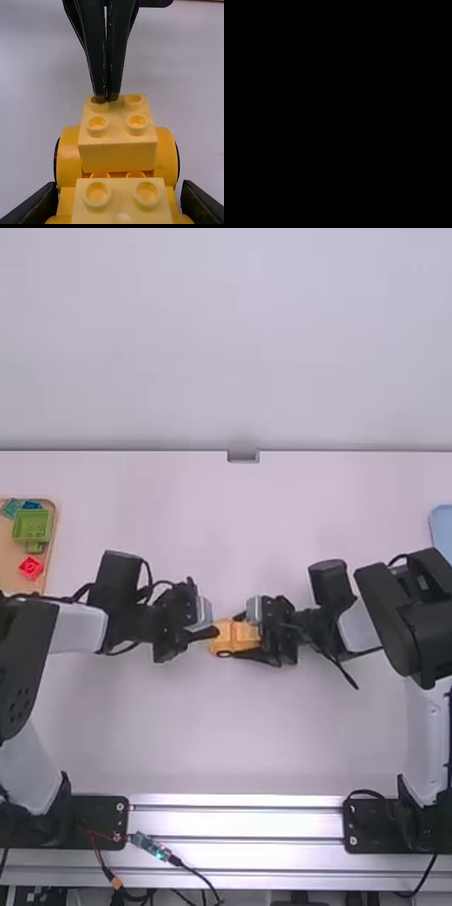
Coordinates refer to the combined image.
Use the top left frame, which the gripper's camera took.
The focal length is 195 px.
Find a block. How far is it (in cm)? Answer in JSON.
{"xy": [117, 151], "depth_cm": 7.9}
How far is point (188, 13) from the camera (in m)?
0.30
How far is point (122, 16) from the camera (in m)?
0.07
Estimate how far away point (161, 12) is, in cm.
30.4
